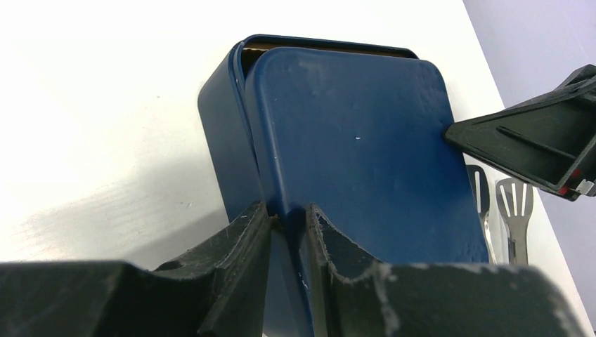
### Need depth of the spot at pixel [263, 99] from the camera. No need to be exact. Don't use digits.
Fifteen centimetres.

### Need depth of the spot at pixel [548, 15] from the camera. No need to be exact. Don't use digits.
Forty-six centimetres.

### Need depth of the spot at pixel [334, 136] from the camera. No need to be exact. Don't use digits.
Seventeen centimetres.

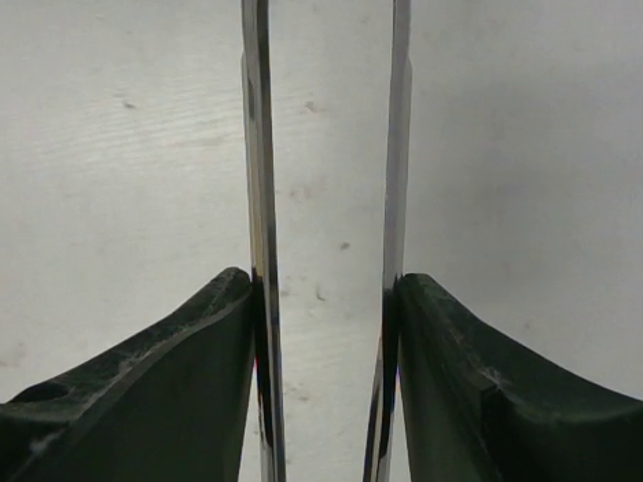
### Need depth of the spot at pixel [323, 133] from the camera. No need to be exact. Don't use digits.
Thirty centimetres.

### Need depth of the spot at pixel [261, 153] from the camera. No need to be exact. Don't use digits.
Thirty centimetres.

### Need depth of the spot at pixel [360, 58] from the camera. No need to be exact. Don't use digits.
Twenty-nine centimetres.

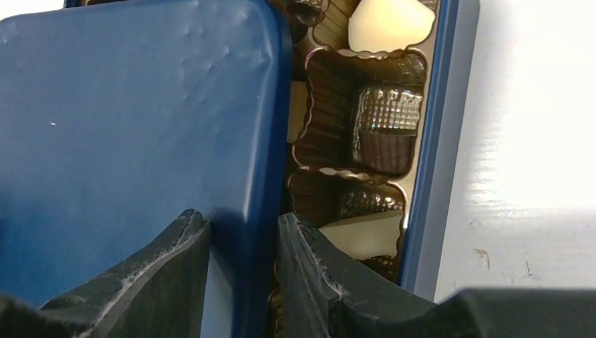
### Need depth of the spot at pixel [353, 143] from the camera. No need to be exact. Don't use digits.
Nineteen centimetres.

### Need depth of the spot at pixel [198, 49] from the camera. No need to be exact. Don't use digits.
Fifteen centimetres.

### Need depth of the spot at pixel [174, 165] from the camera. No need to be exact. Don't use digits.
Sixteen centimetres.

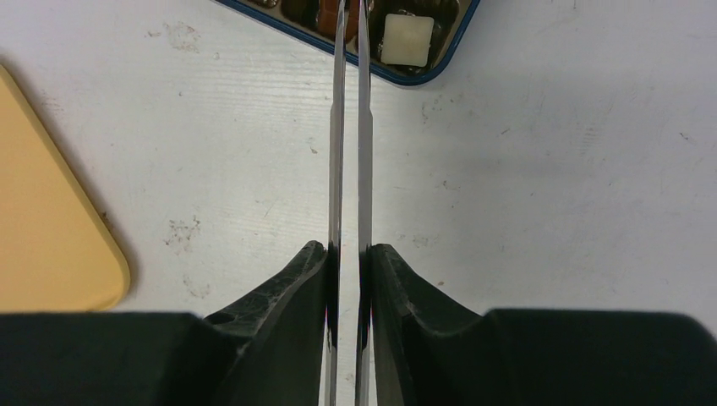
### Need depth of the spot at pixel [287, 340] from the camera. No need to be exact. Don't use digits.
Seven centimetres.

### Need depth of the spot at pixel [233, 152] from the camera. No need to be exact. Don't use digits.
Twenty-six centimetres.

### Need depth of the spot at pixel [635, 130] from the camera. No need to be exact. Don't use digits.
Twenty-three centimetres.

